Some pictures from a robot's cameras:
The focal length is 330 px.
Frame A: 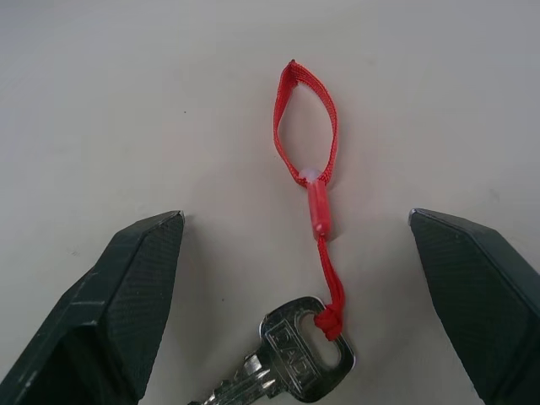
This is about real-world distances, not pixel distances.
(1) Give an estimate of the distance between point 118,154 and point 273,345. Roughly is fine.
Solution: It's about 3 inches.
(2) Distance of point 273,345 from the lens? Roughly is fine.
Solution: Around 4 inches.
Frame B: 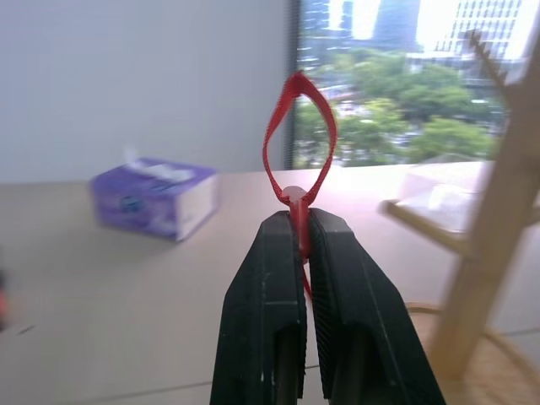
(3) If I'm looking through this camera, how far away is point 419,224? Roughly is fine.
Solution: That's 9 inches.
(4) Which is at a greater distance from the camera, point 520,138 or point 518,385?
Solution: It's point 518,385.
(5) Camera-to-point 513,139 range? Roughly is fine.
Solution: I'd say 6 inches.
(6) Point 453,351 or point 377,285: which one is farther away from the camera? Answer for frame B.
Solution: My answer is point 453,351.
